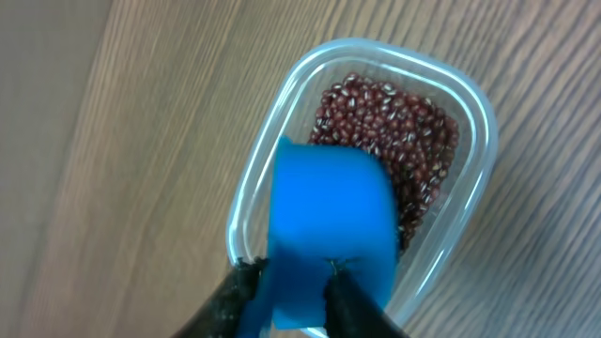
Range to the point at x=418, y=143? -> 18.0 centimeters
The point at x=502, y=234 from the point at x=581, y=53, distance? -> 11.8 centimeters
please estimate depth for the point at x=316, y=157 -> 13.1 centimeters
